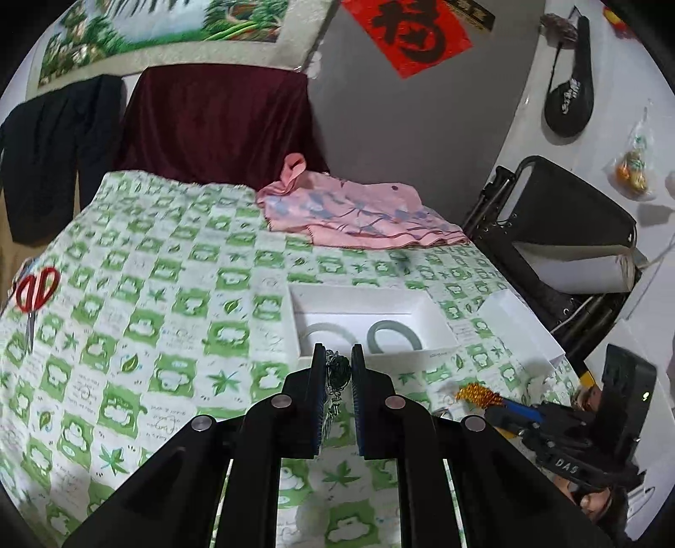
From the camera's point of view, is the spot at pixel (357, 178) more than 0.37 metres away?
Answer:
Yes.
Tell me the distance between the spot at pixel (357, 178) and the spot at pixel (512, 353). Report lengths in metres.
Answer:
roughly 0.691 metres
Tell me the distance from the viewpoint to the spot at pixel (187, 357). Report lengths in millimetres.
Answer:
The spot at pixel (187, 357) sits about 211 millimetres away.
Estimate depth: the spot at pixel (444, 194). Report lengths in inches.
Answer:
35.1 inches, roughly.
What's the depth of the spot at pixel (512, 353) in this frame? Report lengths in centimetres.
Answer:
Estimated at 35.7 centimetres.
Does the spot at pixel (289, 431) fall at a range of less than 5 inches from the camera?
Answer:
Yes.
